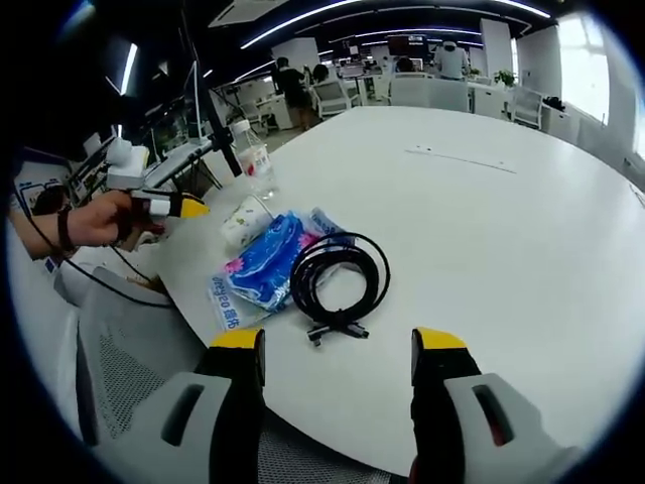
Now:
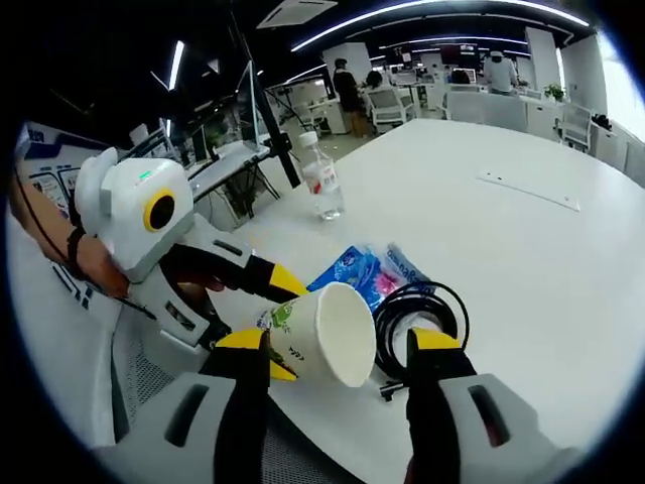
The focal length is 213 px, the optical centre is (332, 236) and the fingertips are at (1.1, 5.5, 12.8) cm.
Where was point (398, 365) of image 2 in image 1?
[323, 310]
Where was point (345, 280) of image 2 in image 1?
[273, 243]
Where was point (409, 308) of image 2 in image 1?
[332, 260]
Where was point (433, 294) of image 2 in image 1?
[354, 246]
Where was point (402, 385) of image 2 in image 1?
[327, 327]
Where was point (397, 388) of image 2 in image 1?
[324, 331]
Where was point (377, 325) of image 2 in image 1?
[298, 275]
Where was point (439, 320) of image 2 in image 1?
[361, 268]
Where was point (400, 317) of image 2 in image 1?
[323, 269]
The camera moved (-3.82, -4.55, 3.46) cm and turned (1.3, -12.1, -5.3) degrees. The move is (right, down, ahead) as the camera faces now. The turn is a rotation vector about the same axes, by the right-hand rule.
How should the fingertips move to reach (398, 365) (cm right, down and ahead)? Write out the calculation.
Match in image 1: (323, 310)
Lens distortion: too large to triangulate
Estimated depth: about 17.5 cm
Right of the camera: about 6.5 cm
Down from the camera: about 12.8 cm
Offset = (right, down, depth) - fingertips = (6.5, 12.8, 17.5) - (1.1, 5.5, 12.8) = (5.4, 7.3, 4.7) cm
Between the fingers? no
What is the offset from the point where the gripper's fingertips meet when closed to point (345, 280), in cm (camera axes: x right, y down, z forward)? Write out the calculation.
Match in image 1: (273, 243)
Lens distortion: small
With the camera's turn undone = (273, 243) rotated by (-1.3, 12.1, 5.3) degrees = (319, 244)
Parallax in y = 244 - 280 = -36 px
Pixels from centre = 244 - 236 = 8 px
Depth = (focal length * move down - pixels from centre * move ahead) / parallax = (213 * (-4.55) - 8 * 3.46) / (-36) = (-969.15 - 27.68) / (-36) = -996.83 / (-36) = 27.7 cm
Right of the camera: about 1.7 cm
Down from the camera: about 5.9 cm
Offset = (right, down, depth) - fingertips = (1.7, 5.9, 27.7) - (1.1, 5.5, 12.8) = (0.6, 0.4, 14.9) cm
Between the fingers? no
